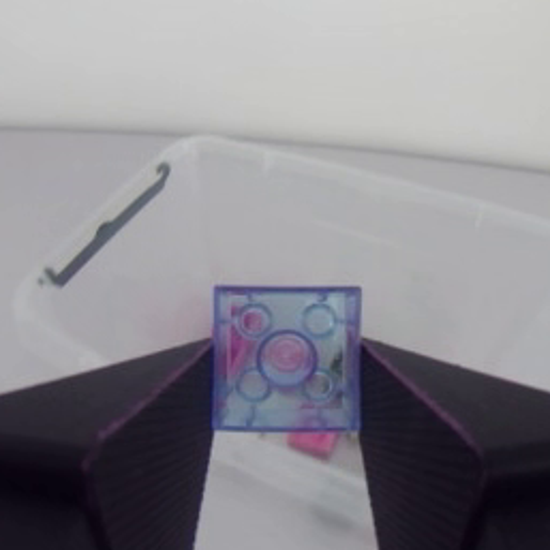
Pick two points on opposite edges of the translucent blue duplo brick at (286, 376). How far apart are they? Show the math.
True size ≈ 3.2 cm
Edge pixels: (286, 287), (286, 433)
Size in pixels = 433 - 287 = 146 px
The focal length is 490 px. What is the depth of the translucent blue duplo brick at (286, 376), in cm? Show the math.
Depth = focal length × true size / size in pixels = 490 × 3.2 / 146 = 10.7 cm
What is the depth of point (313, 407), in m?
0.099
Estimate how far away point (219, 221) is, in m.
0.362
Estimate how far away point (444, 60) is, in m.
0.540
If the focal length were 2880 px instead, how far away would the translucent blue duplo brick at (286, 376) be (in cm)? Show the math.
Depth = focal length × true size / size in pixels = 2880 × 3.2 / 146 = 63.1 cm
